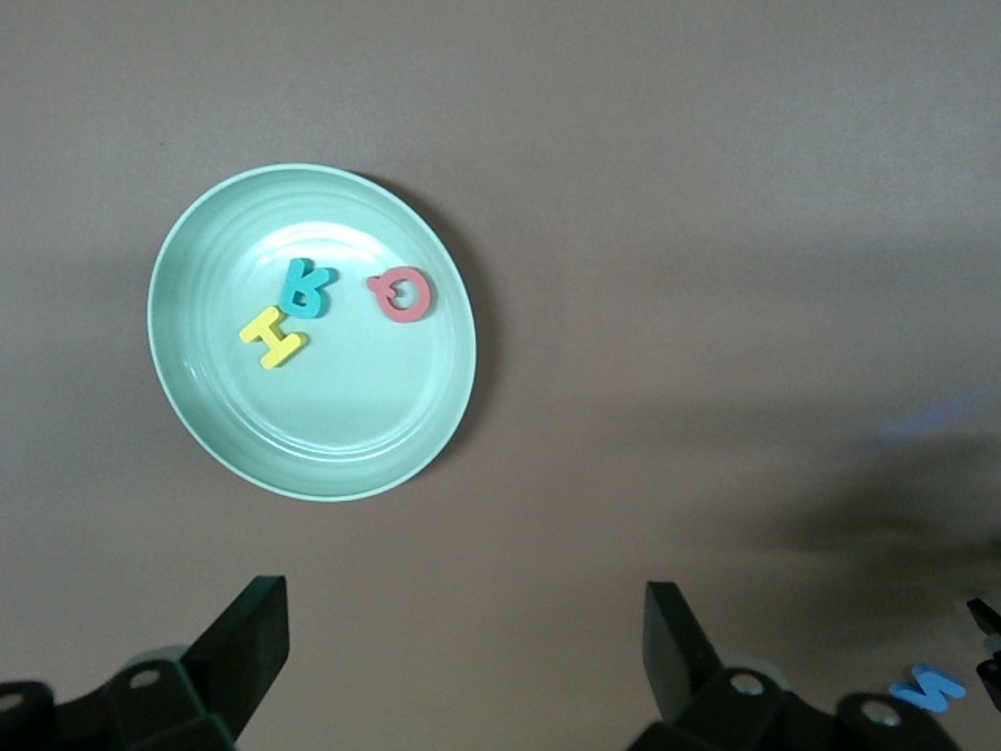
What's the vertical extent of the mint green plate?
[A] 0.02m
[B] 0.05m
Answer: A
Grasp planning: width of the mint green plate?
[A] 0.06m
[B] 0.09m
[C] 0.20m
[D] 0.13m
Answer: C
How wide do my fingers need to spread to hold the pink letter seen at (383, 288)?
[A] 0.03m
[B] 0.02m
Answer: A
